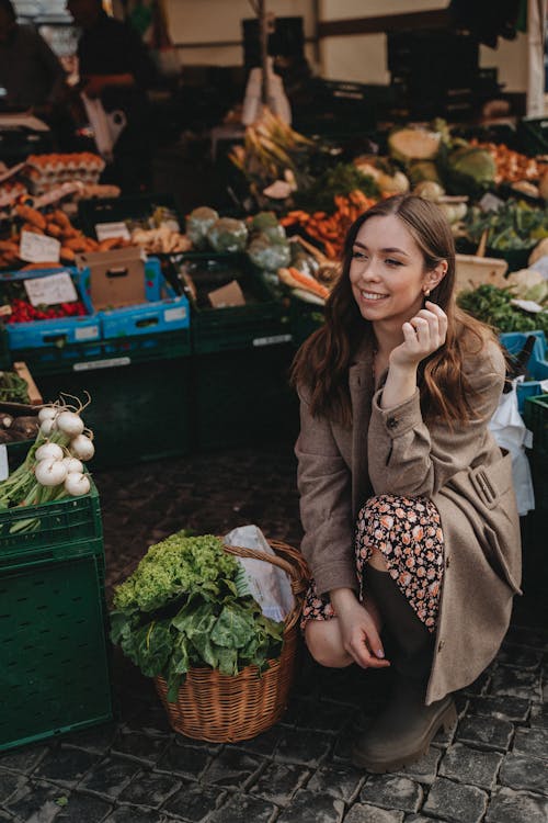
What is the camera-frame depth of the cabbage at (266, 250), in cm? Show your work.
Opposite edges: (247, 252), (290, 252)
Real size across the view ≈ 25.5 cm
Size in pixels = 290 − 247 = 43 px
Focal length ≈ 880 px
Depth = focal length × real size ÷ size in pixels = 880 × 25.5 ÷ 43 = 521.9 cm
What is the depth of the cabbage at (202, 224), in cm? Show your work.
Opposite edges: (212, 208), (191, 244)
Real size across the view ≈ 26.2 cm
Size in pixels = √((212 − 191)² + (244 − 208)²) = 42 px
Depth = focal length × real size ÷ size in pixels = 880 × 26.2 ÷ 42 = 549.0 cm
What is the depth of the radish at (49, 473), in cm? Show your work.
Opposite edges: (34, 473), (67, 473)
Real size across the view ≈ 10.0 cm
Size in pixels = 67 − 34 = 33 px
Depth = focal length × real size ÷ size in pixels = 880 × 10.0 ÷ 33 = 266.7 cm
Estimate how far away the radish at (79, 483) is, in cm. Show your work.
Opposite edges: (64, 484), (90, 484)
Real size across the view ≈ 7.9 cm
Size in pixels = 90 − 64 = 26 px
Depth = focal length × real size ÷ size in pixels = 880 × 7.9 ÷ 26 = 267.4 cm
